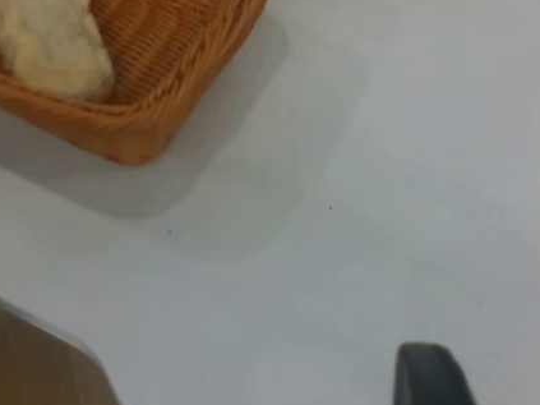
How far back from the lens is the bread at (44,18)? Reply in plain English.
It's about 475 mm away.
Guess how far the surface at (284,386) is from the lens. Reply in plain English.
Maybe 428 mm.
What is the Euclidean distance between the bread at (44,18) and the surface at (284,386)? Reply in plain English.
I'd say 264 mm.
Checking: how far is the surface at (26,166) from my camera right now? Reply in plain English.
Close to 486 mm.
Seen from the camera, which is farther off, the surface at (273,147) or the surface at (79,351)? Reply in plain English.
The surface at (273,147), by depth.
Checking: how far is the surface at (14,109) from my camera right now? Reply in plain English.
The depth is 442 mm.
The surface at (273,147) and the surface at (98,225): distance? Reply in plain English.
124 mm or so.
